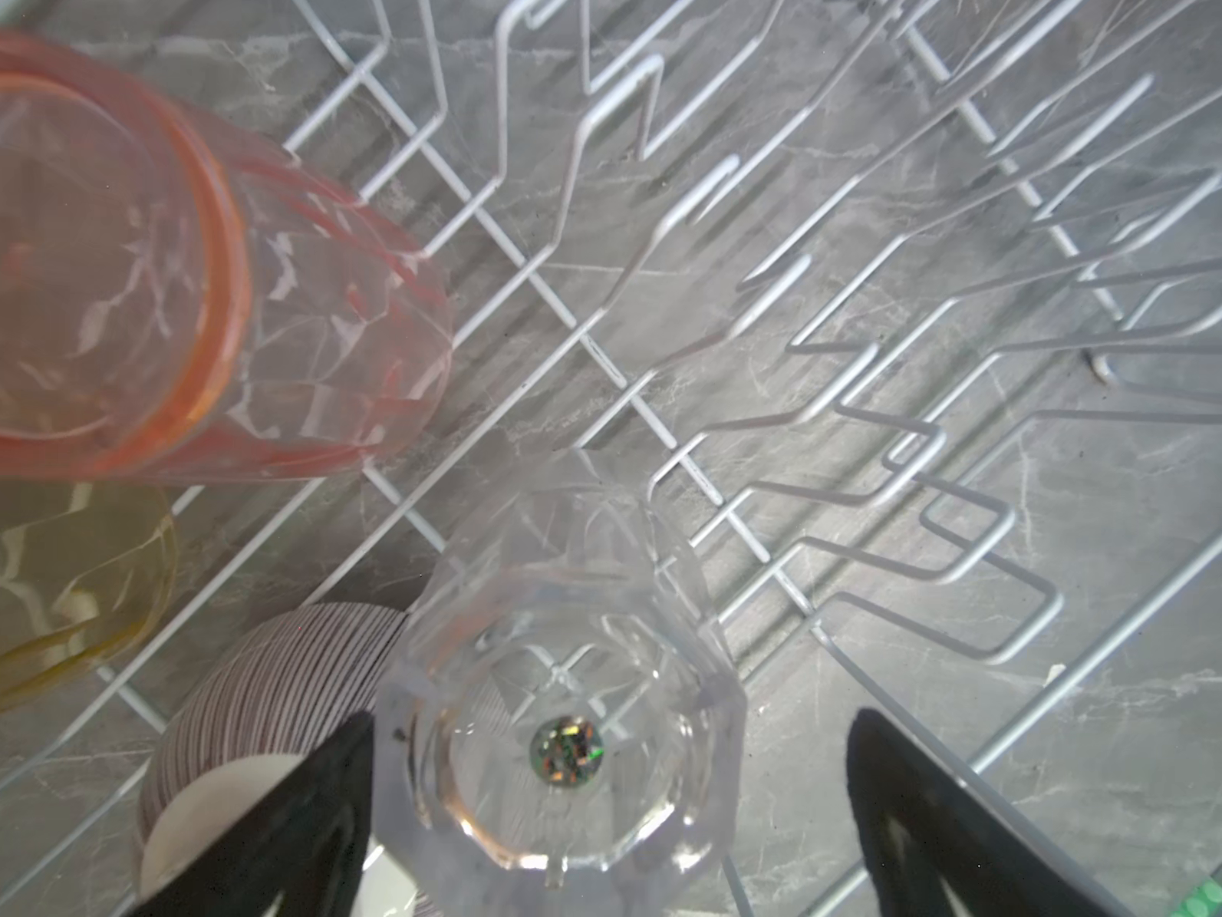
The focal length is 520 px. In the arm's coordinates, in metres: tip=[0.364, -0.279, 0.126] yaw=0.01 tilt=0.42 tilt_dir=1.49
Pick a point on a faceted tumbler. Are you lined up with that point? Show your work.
Faceted tumbler: at (563, 713)
Going straight down, the gripper lands at: (611, 746)
Offset right in the image ≈ -0.009 m
Offset up in the image ≈ 0.007 m
Image right, in the arm's axes = (cos(yaw), sin(yaw)) = (cos(0.01), sin(0.01)) = (1.000, 0.010)
Image up, in the arm's axes = (-sin(yaw), cos(yaw)) = (-0.010, 1.000)
Move = offset right × image right + offset up × image up = -0.009 × (1.000, 0.010) + 0.007 × (-0.010, 1.000) = (-0.009, 0.007) m
New position = tip + move = (0.364, -0.279) + (-0.009, 0.007) = (0.355, -0.272) m
Length of the move = √((-0.009)² + 0.007²) = 0.011 m
Lined up (within 0.02 m)? 0.011 < 0.02, so yes
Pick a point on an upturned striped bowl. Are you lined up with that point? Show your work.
Upturned striped bowl: at (271, 691)
Going straight down, the gripper lands at: (611, 746)
Offset right in the image ≈ -0.091 m
Offset up in the image ≈ -0.013 m (measured in the arm's xy plane; from this camera angle, the point appears above the landing spot)
Image right, in the arm's axes = (cos(yaw), sin(yaw)) = (cos(0.01), sin(0.01)) = (1.000, 0.010)
Image up, in the arm's axes = (-sin(yaw), cos(yaw)) = (-0.010, 1.000)
Move = offset right × image right + offset up × image up = -0.091 × (1.000, 0.010) + (-0.013) × (-0.010, 1.000) = (-0.091, -0.014) m
New position = tip + move = (0.364, -0.279) + (-0.091, -0.014) = (0.273, -0.293) m
Length of the move = √((-0.091)² + (-0.014)²) = 0.092 m
Lined up (within 0.02 m)? 0.092 ≥ 0.02, so no
